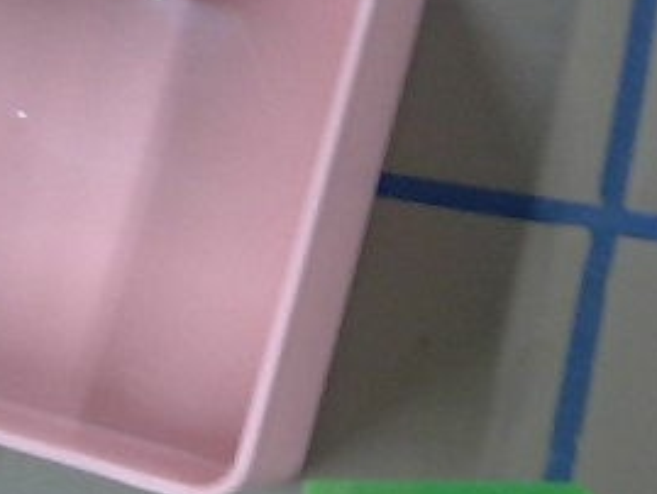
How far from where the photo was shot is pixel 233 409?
16.51 inches

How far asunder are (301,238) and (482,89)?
0.14 m

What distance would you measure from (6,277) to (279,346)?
0.18 metres

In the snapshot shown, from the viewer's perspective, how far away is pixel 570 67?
43.1 centimetres

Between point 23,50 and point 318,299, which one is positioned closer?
point 318,299

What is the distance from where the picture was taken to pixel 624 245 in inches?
16.09

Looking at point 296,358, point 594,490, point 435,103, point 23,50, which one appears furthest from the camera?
point 23,50

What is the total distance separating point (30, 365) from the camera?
0.44m

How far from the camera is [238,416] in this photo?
0.42 meters

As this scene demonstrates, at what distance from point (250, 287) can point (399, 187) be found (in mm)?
69

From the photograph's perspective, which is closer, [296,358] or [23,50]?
[296,358]

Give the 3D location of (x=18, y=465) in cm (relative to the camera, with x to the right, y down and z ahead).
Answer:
(-12.1, 8.5, 43.5)

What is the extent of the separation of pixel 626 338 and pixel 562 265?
0.113ft

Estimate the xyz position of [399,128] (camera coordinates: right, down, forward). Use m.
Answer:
(0.027, -0.046, 0.439)

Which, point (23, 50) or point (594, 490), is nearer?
point (594, 490)

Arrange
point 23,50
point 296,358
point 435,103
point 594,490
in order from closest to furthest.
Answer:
point 296,358, point 594,490, point 435,103, point 23,50

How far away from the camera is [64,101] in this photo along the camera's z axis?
0.47m

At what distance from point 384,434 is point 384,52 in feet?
0.45

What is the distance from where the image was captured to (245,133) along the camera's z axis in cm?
44.9

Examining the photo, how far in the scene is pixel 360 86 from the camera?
1.137 feet

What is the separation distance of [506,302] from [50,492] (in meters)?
0.19

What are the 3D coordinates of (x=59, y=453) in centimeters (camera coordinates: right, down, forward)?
(-8.1, 6.2, 33.7)

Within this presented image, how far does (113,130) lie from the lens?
1.515 feet
